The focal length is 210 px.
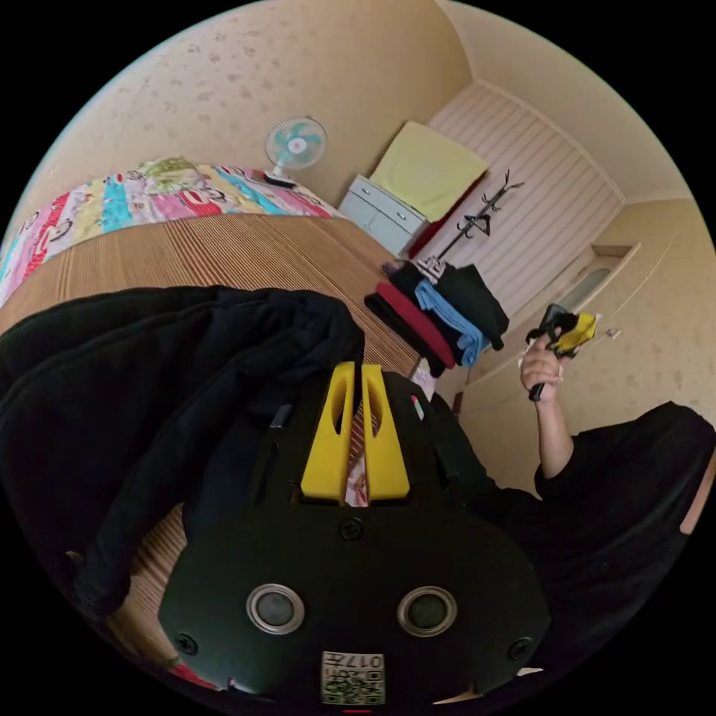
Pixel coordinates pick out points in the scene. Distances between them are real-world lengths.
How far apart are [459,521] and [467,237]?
246.4 centimetres

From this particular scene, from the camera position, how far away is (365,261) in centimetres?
86.6

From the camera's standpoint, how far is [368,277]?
31.36 inches

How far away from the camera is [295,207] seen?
842 mm

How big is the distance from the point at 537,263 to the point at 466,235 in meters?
0.848

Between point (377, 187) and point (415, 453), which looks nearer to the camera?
point (415, 453)

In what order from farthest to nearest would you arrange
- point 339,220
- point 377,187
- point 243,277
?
point 377,187 > point 339,220 > point 243,277

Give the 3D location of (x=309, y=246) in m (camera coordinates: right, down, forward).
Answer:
(-0.193, -0.443, 0.695)

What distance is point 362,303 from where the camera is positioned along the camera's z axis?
2.220 ft

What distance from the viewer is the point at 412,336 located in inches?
26.82

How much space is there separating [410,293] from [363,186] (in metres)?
1.756

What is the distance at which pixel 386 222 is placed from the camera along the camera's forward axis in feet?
5.617

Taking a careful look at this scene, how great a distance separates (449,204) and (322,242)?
1567 mm

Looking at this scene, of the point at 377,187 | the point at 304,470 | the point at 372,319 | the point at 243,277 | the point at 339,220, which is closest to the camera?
the point at 304,470

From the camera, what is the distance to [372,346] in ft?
1.889

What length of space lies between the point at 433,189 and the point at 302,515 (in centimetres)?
229.4

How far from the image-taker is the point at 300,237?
70.2cm

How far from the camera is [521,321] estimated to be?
6.218 feet

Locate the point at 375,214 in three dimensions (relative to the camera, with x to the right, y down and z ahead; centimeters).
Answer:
(13.6, -144.7, 171.1)

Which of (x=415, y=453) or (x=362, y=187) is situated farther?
(x=362, y=187)

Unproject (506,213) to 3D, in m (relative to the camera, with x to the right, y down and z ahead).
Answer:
(1.464, -1.534, 1.487)

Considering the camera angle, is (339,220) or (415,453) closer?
(415,453)

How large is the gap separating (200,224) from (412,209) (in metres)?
1.803
